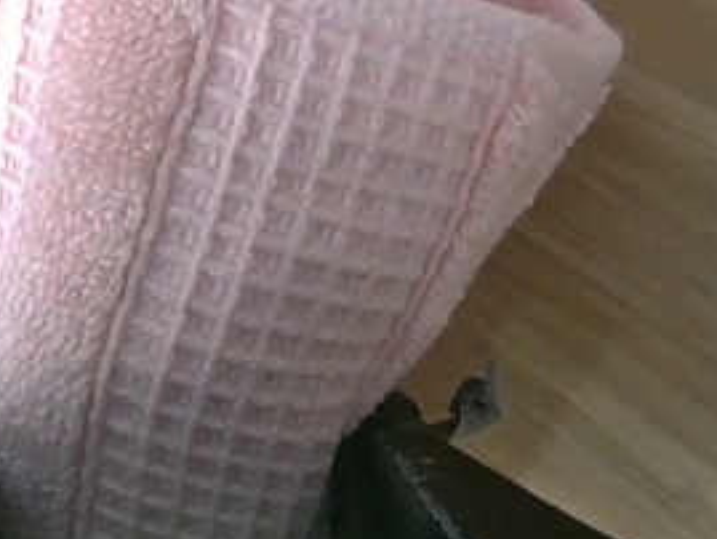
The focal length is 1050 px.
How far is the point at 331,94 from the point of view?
0.092 metres

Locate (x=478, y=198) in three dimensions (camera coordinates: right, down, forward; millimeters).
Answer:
(11, -7, 103)

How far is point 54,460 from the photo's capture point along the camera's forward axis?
4.34 inches

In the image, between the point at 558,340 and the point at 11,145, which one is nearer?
the point at 11,145

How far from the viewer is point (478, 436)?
16.4cm

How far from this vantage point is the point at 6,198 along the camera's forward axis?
9.9cm

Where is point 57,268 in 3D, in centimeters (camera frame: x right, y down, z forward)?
(-3.0, 0.0, 10.0)

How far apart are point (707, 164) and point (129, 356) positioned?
7.6cm

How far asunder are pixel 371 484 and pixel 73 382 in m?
0.032

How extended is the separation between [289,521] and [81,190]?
0.046 m

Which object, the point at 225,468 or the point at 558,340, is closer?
the point at 225,468

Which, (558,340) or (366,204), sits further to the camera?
(558,340)

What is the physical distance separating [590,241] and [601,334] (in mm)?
13

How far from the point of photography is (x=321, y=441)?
0.115m

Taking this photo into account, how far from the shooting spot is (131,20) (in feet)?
0.291

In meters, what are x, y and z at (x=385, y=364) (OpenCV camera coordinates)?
(0.002, 0.010, 0.114)

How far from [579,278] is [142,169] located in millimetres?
75

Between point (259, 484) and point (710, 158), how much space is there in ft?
0.225

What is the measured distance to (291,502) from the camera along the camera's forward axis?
117mm

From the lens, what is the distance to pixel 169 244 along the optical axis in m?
0.098

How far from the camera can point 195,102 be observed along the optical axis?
91mm
